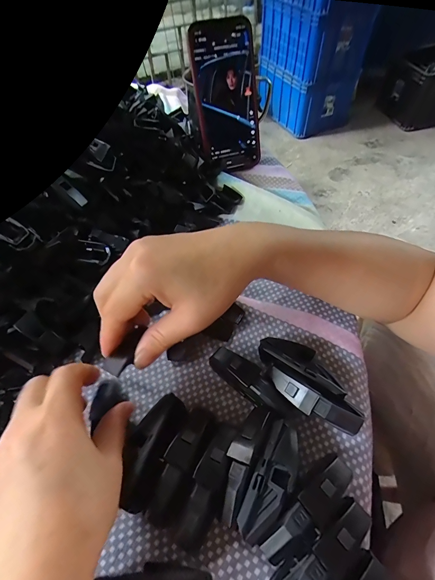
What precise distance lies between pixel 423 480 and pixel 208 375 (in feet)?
1.055

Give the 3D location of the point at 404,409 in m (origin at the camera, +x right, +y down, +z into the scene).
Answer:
(0.220, 0.141, 0.355)

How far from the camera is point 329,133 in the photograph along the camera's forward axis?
215.7 cm

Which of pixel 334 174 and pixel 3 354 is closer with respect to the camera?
pixel 3 354

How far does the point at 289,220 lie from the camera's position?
35.2 cm

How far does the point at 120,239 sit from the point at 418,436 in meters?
0.402

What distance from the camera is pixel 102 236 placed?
10.72 inches

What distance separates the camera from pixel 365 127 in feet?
7.068

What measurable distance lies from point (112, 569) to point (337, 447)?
16.2 centimetres

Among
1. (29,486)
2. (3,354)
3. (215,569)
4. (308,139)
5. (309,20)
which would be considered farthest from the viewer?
(308,139)

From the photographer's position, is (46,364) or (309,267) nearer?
(309,267)

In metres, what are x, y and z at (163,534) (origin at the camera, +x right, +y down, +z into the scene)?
(-0.034, 0.154, 0.189)

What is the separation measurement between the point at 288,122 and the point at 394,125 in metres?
0.722

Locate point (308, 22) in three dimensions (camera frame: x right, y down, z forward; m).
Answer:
(0.522, -1.539, 1.734)

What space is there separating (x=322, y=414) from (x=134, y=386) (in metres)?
0.146

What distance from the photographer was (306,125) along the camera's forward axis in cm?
208.2

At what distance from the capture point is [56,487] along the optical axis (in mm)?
141

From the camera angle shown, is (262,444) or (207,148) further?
(207,148)

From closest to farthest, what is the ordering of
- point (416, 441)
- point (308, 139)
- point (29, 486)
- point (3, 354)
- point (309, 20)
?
1. point (29, 486)
2. point (3, 354)
3. point (416, 441)
4. point (309, 20)
5. point (308, 139)

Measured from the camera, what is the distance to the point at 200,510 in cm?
18.1

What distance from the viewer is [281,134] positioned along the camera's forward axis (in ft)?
7.164

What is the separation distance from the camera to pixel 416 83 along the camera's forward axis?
2.060 meters

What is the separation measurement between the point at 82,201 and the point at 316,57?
2.110 meters
